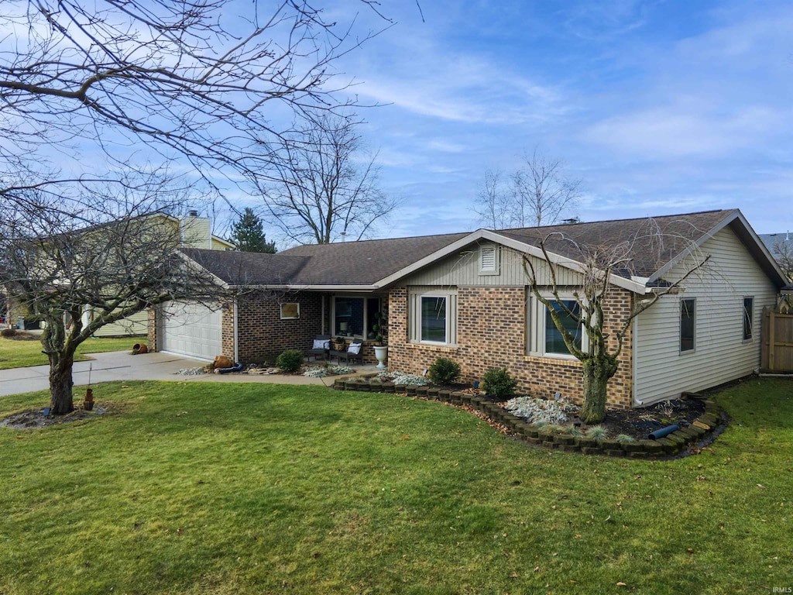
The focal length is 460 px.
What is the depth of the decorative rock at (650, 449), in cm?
655.5
